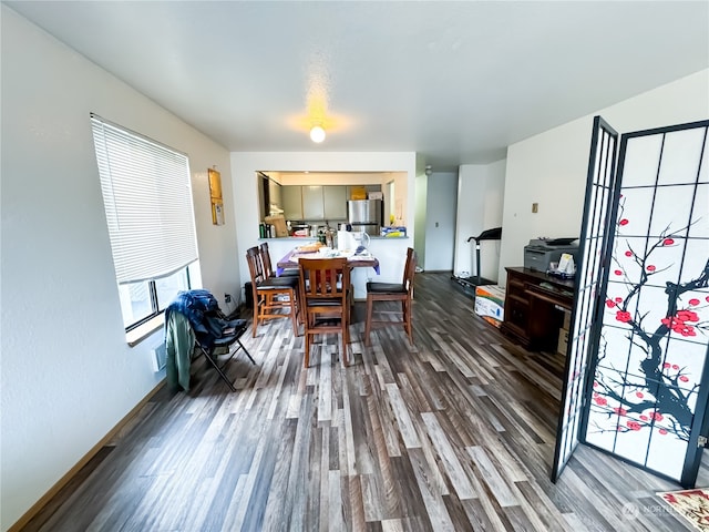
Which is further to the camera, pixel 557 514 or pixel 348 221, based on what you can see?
pixel 348 221

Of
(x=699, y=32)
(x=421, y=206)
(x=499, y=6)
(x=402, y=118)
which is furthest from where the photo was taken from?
(x=421, y=206)

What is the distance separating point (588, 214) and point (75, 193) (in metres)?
2.72

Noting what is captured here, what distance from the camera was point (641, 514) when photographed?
49.7 inches

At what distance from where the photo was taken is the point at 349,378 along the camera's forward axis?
7.73ft

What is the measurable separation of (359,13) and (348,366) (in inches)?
97.9

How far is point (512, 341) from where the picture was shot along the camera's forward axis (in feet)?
9.82

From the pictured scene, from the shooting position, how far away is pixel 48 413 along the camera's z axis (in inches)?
53.7

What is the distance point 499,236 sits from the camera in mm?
4676

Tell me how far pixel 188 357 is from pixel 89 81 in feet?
6.44

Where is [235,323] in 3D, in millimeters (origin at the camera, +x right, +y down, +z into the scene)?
(-1108, 531, 2510)

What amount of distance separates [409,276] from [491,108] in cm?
174

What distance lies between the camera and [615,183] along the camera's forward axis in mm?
1423

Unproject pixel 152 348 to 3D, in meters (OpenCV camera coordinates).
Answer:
(-1.61, 0.66, 2.15)

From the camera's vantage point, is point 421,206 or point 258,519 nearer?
point 258,519

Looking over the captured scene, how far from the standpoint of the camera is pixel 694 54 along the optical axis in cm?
169

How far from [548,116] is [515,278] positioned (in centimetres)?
169

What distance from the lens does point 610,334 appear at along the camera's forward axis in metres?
1.51

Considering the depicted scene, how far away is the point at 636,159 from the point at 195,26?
7.65 ft

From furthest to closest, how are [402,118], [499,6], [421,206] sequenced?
1. [421,206]
2. [402,118]
3. [499,6]

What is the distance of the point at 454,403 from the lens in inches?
79.6

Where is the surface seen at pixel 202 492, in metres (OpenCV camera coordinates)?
(-0.78, 1.16, 1.38)

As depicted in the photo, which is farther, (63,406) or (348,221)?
(348,221)
